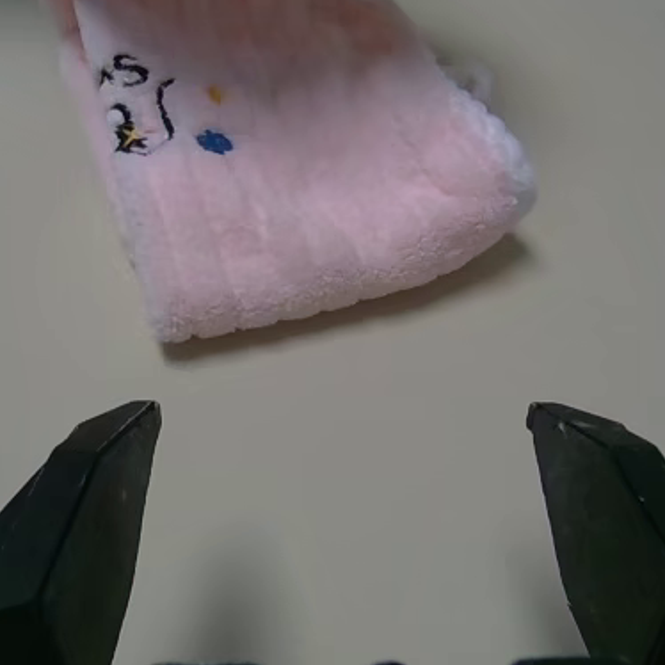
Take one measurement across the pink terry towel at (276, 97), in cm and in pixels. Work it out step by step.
Actual size ≈ 12.0 cm
Opposite edges: (99, 158), (425, 47)
Size in the image = √((425 - 99)² + (158 - 47)²) = 344 px
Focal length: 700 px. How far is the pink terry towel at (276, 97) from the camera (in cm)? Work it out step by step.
Distance from the camera = focal length × actual size / size in the image = 700 × 12.0 / 344 = 24.4 cm
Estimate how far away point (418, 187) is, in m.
0.221
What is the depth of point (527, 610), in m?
0.163
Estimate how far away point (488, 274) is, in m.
0.226
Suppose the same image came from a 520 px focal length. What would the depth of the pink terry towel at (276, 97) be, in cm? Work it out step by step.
Distance from the camera = focal length × actual size / size in the image = 520 × 12.0 / 344 = 18.1 cm
